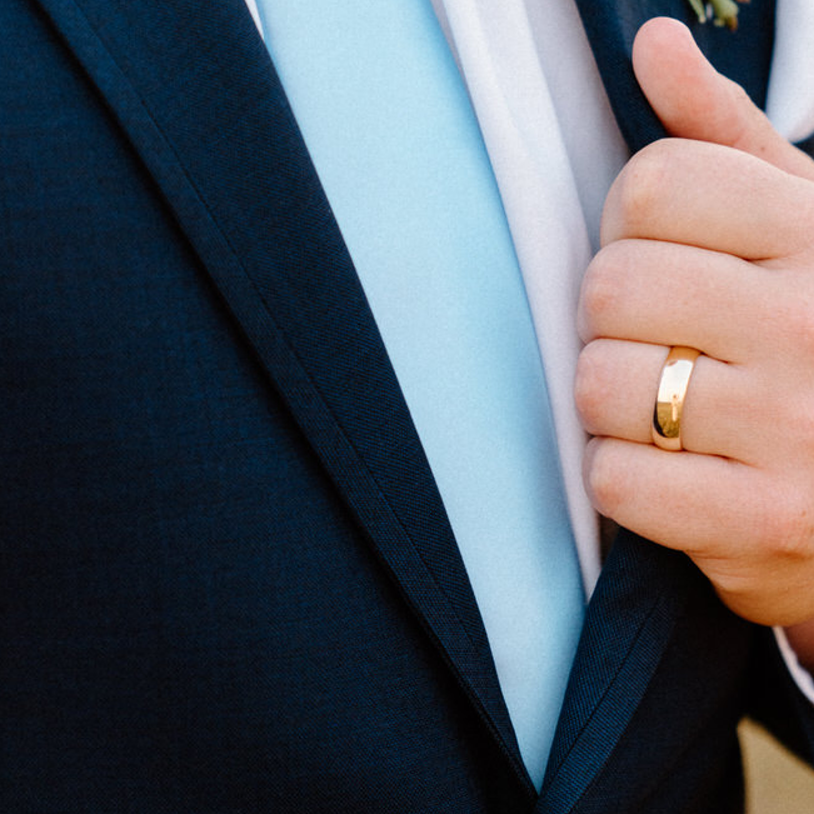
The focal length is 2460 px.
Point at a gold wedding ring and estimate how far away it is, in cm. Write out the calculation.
Location: (672, 396)
Edge pixels: (660, 449), (683, 345)
Size in pixels = sqrt((683 - 660)^2 + (449 - 345)^2) = 107 px
Real size ≈ 2.0 cm
Depth = focal length * real size / size in pixels = 2460 * 2.0 / 107 = 46.0 cm
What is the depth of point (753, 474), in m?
0.471
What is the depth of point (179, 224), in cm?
42.8
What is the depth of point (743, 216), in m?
0.473
